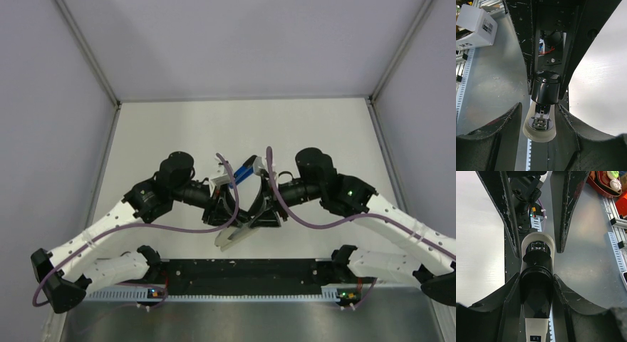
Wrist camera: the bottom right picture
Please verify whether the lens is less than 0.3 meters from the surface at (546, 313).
yes
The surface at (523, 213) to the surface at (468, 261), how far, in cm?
23.3
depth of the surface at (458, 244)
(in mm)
382
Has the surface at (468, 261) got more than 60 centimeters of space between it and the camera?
no
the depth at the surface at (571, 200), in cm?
10.9
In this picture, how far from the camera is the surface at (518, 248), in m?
0.129
